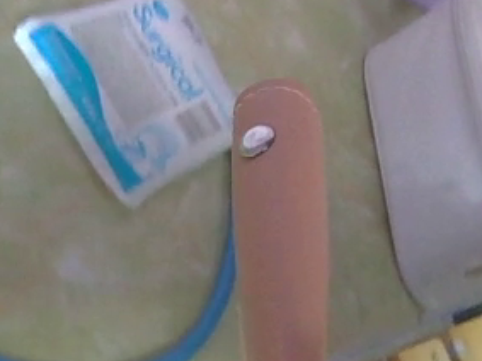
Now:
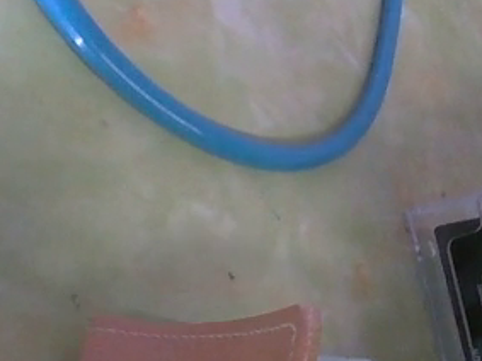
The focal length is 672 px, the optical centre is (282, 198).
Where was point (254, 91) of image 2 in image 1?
[99, 327]
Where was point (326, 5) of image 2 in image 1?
[169, 230]
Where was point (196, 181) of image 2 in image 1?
out of view
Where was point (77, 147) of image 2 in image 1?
out of view
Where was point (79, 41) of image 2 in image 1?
out of view
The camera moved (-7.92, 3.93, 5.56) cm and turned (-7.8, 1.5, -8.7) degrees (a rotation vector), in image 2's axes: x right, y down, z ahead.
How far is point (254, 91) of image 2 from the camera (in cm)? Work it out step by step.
In image 1: (99, 327)
Lens distortion: small
With the camera's turn undone = (99, 327) rotated by (7.8, -1.5, 8.7) degrees = (72, 205)
Parallax in x = 72 - 254 = -182 px
Pixels from centre = 72 - 282 = -210 px
Depth = (focal length * move right - pixels from centre * move ahead) / parallax = (672 * (-7.92) - (-210) * 5.56) / (-182) = (-5322.24 - (-1167.6)) / (-182) = -4154.64 / (-182) = 22.8 cm
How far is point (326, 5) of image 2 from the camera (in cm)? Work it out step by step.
In image 1: (169, 230)
Lens distortion: small
With the camera's turn undone = (169, 230) rotated by (7.8, -1.5, 8.7) degrees = (154, 120)
Parallax in x = 154 - 326 = -172 px
Pixels from centre = 154 - 282 = -128 px
Depth = (focal length * move right - pixels from centre * move ahead) / parallax = (672 * (-7.92) - (-128) * 5.56) / (-172) = (-5322.24 - (-711.68)) / (-172) = -4610.56 / (-172) = 26.8 cm
